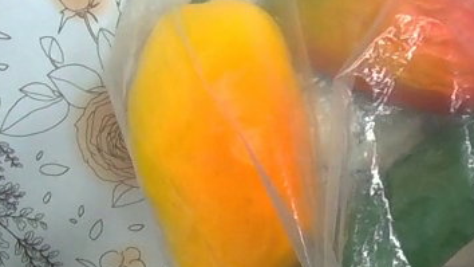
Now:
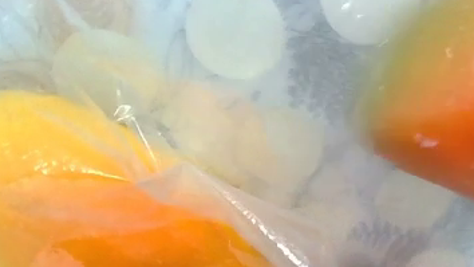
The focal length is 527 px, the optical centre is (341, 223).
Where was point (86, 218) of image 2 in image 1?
[167, 201]
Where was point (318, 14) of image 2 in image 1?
hidden
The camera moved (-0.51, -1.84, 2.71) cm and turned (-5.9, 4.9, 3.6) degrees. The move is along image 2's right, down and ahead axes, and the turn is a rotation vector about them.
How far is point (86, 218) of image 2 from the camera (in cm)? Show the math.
In image 1: (167, 201)
Lens distortion: small
With the camera's turn undone = (167, 201) rotated by (5.9, -4.9, -3.6) degrees = (111, 158)
Parallax in y = 158 − 218 = -60 px
Pixels from centre = 158 − 223 = -65 px
Depth = (focal length × move down − pixels from centre × move ahead) ÷ parallax = (527 × (-1.84) − (-65) × 2.71) ÷ (-60) = (-969.68 − (-176.15)) ÷ (-60) = -793.53 ÷ (-60) = 13.2 cm
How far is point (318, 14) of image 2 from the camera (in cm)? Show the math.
In image 1: hidden, so can't triangulate
Estimated depth ≈ 18.6 cm
